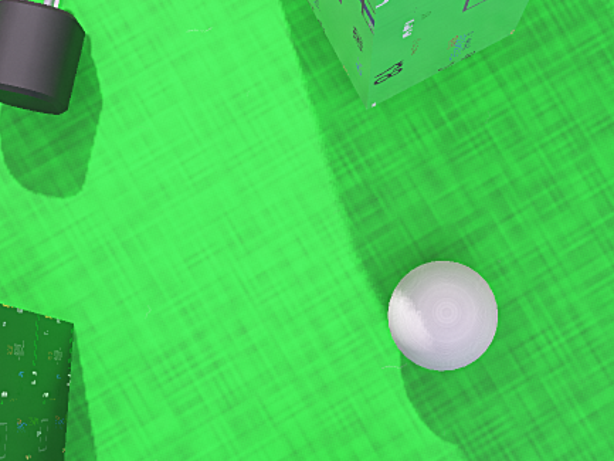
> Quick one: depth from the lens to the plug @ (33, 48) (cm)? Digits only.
50.9
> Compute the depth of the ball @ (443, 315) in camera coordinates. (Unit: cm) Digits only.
49.2
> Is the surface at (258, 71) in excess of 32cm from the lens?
yes
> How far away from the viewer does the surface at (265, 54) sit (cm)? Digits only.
54.6
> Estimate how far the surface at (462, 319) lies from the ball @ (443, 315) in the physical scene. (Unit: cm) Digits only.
0.7
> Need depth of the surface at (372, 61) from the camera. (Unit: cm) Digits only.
46.4
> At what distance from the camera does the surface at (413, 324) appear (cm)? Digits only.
49.6
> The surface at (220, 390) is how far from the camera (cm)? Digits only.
53.1
